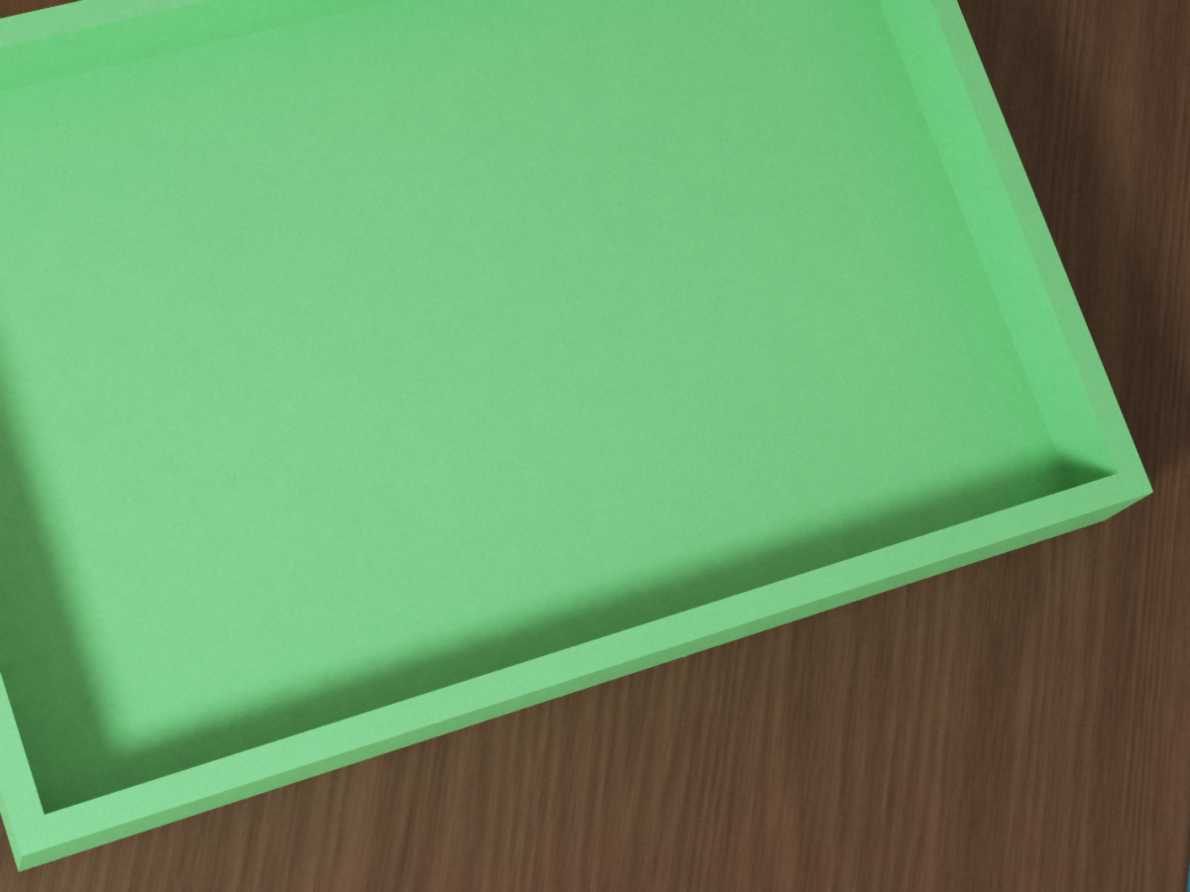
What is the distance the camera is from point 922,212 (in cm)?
70.1

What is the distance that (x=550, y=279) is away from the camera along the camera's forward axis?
26.42 inches

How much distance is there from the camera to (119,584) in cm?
62.4

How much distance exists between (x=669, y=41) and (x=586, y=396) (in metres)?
0.104

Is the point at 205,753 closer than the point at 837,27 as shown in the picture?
Yes

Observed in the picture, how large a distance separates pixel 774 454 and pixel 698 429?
0.021 meters

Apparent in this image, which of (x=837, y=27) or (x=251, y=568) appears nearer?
(x=251, y=568)

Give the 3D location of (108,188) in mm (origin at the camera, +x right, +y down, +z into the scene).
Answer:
(-122, -64, 650)

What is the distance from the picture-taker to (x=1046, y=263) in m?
0.675

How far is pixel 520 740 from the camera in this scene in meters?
0.641

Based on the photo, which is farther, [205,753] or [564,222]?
[564,222]

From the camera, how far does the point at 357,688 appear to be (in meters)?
0.631

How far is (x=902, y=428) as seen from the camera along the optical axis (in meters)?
0.683

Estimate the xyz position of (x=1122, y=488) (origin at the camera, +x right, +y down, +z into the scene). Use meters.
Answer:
(0.134, 0.011, 0.662)

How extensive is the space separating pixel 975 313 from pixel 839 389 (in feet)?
0.150

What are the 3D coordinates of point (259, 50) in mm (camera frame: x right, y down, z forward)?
(-87, -102, 670)

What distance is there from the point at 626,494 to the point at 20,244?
16.3 cm

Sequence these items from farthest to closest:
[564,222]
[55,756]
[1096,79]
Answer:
1. [1096,79]
2. [564,222]
3. [55,756]

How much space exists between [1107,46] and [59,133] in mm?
293

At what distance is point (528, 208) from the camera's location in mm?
675

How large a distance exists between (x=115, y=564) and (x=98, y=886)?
7.7 cm

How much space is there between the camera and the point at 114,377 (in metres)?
0.638

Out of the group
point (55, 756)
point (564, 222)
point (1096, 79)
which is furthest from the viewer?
point (1096, 79)
